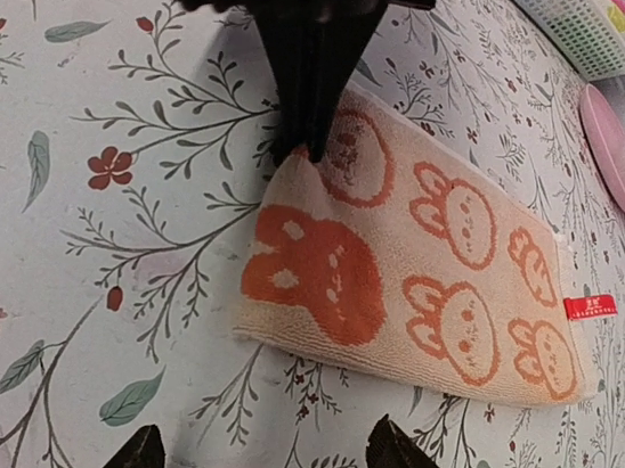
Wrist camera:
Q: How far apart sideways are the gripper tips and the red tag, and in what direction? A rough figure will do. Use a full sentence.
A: The lateral move that lines the hand up with the red tag is 226 millimetres to the right.
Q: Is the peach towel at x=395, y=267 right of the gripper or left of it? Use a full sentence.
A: With respect to the fingers, the peach towel is located on the right.
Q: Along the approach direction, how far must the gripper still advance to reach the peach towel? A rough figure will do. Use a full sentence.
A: The remaining forward travel before the fingers are even with the peach towel is 76 millimetres.
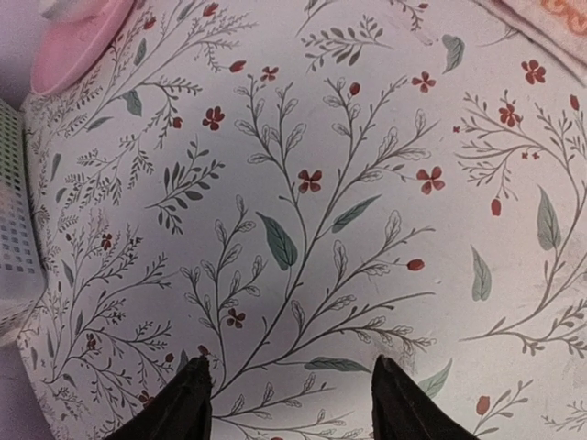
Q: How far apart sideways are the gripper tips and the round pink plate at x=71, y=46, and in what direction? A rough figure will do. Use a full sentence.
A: The lateral move that lines the hand up with the round pink plate is 273 millimetres to the left.
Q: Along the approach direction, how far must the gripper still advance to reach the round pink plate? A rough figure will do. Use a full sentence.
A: The remaining forward travel before the fingers are even with the round pink plate is 283 millimetres.
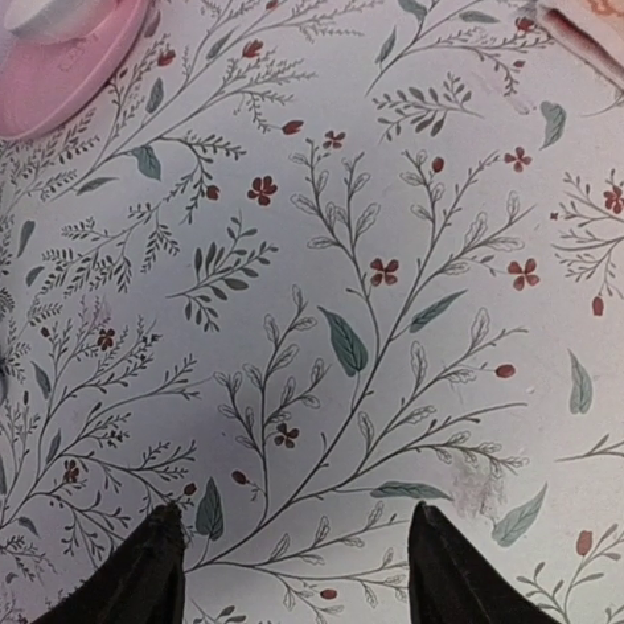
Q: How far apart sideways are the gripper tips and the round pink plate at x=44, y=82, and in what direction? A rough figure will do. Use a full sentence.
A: The lateral move that lines the hand up with the round pink plate is 234 millimetres to the left.
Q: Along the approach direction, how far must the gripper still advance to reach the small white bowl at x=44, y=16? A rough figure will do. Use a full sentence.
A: The remaining forward travel before the fingers are even with the small white bowl is 272 millimetres.
